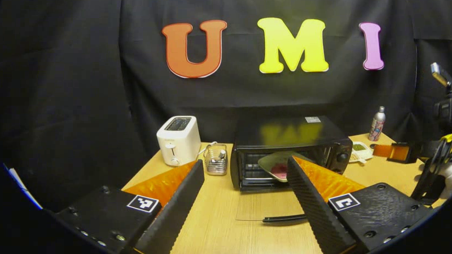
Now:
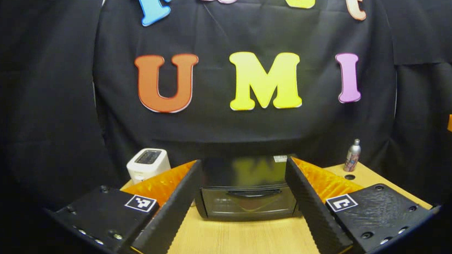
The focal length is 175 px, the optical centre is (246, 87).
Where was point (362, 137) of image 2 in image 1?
[386, 104]
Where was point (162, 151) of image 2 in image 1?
[192, 118]
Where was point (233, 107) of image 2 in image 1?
[262, 69]
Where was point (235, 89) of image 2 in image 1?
[264, 52]
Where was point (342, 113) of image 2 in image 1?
[367, 80]
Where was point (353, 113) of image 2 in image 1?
[378, 81]
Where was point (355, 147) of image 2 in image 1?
[380, 114]
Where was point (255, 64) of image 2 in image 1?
[282, 29]
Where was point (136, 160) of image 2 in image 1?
[166, 128]
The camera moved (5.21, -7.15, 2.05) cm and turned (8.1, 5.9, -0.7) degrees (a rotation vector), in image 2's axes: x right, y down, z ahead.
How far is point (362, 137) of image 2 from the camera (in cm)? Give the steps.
In image 1: (386, 104)
Lens distortion: too large to triangulate
Estimated depth ~ 81.0 cm
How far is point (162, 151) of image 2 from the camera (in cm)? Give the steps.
In image 1: (192, 118)
Lens distortion: too large to triangulate
Estimated depth ~ 59.6 cm
